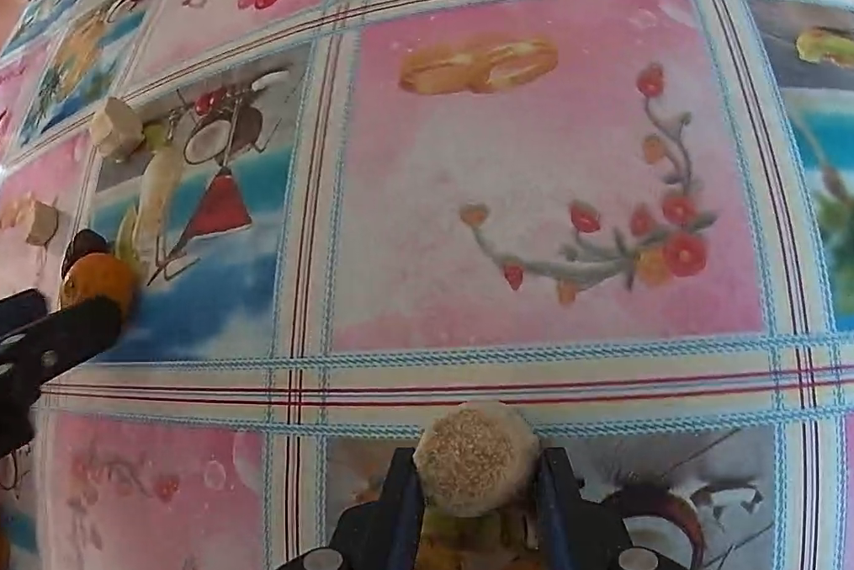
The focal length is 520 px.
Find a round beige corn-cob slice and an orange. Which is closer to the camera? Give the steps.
Round beige corn-cob slice: at (476, 455), depth ≈ 11.3 cm
Orange: at (98, 279), depth ≈ 15.1 cm
Compare the depths: 11.3 < 15.1
Answer: round beige corn-cob slice
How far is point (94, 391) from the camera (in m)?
0.168
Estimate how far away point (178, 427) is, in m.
0.154
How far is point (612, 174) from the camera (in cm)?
14.2
